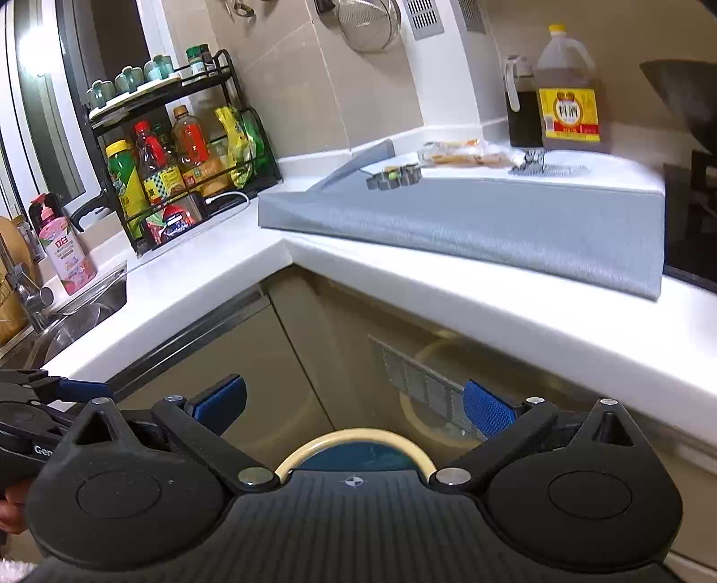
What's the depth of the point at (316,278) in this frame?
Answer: 18.6in
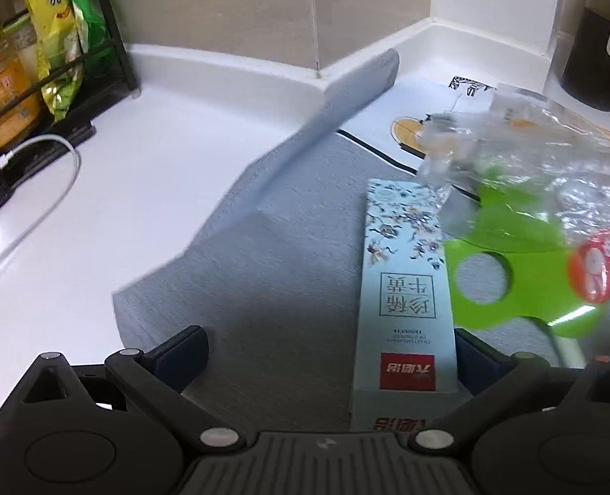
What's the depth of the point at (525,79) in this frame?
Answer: 13.2in
